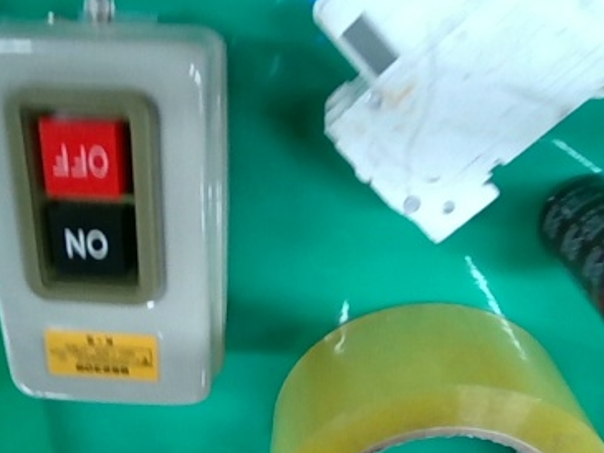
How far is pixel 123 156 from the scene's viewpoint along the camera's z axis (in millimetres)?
149

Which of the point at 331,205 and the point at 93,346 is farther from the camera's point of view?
the point at 331,205

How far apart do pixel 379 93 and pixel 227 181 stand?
0.198 ft

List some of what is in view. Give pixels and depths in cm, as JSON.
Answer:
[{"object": "switch box", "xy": [96, 214], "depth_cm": 15.2}]

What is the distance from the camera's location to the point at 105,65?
14.4 centimetres

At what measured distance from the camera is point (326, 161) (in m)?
0.202

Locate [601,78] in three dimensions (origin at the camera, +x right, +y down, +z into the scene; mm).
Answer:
(70, -34, 158)

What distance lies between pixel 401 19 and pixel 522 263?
0.321ft

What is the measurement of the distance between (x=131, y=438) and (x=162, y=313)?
0.336 ft

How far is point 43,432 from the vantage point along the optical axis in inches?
9.18

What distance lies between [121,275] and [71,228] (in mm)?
16

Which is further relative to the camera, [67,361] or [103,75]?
[67,361]

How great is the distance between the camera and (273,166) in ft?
0.664

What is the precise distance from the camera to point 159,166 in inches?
5.95

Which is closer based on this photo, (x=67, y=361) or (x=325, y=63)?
(x=67, y=361)

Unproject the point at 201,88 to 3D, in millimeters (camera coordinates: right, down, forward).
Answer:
(-23, -31, 148)

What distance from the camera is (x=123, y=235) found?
0.154 meters

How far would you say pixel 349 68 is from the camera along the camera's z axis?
0.629 ft
